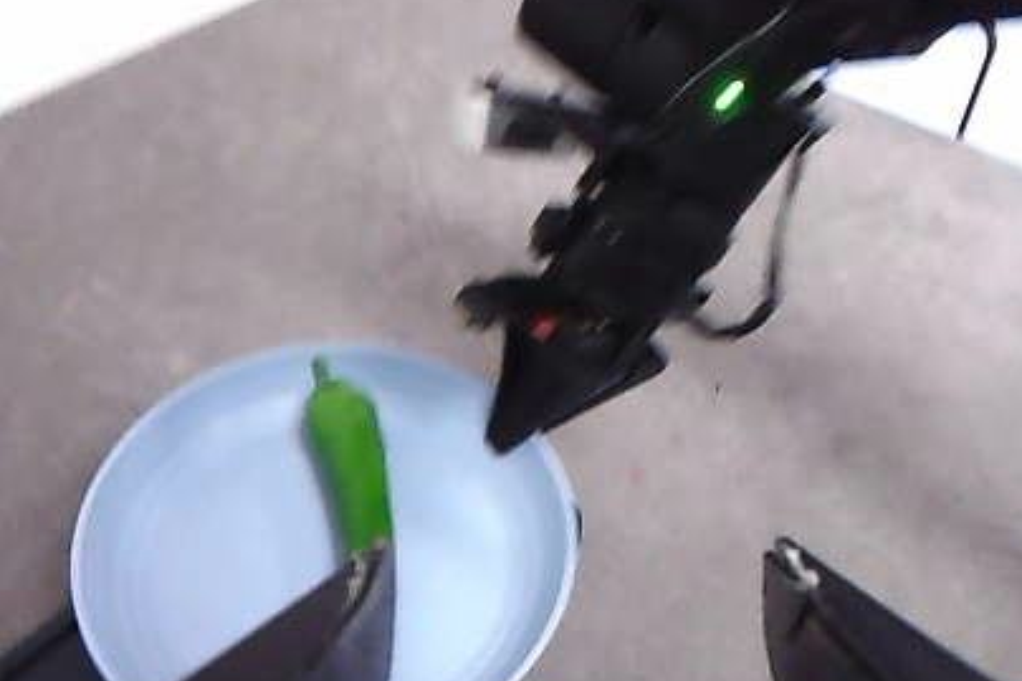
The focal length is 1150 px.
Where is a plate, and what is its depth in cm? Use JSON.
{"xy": [201, 530], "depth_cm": 56.8}
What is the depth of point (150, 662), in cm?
50.6
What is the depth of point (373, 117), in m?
0.86
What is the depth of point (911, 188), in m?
0.87
